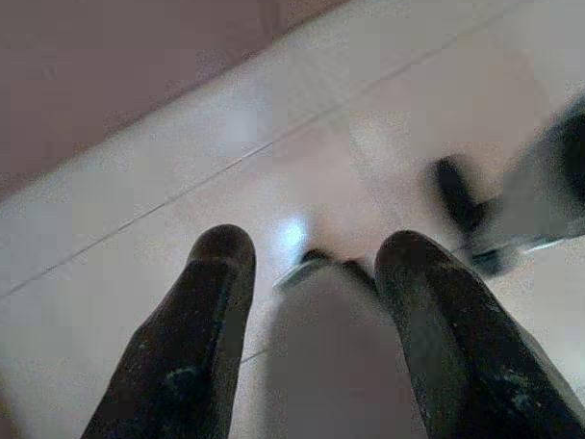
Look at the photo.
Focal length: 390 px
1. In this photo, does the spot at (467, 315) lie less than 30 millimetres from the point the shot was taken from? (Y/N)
N
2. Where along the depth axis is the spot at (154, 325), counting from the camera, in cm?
about 6.3 centimetres
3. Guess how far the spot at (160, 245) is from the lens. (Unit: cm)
about 65.0 centimetres
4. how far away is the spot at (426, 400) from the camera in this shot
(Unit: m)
about 0.073 metres
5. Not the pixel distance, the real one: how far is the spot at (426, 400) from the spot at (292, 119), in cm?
about 60.0 centimetres
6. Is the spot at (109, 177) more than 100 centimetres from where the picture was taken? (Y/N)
N
